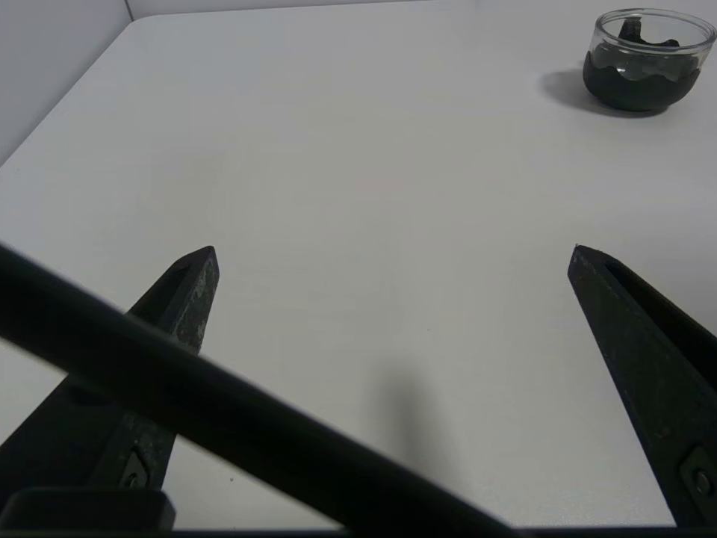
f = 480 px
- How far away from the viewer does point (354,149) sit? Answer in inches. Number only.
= 13
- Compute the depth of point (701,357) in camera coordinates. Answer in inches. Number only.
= 3
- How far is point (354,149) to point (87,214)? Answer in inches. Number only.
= 7
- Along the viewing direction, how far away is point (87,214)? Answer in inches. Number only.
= 11
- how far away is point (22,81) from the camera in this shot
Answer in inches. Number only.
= 15
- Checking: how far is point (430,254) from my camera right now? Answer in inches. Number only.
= 10
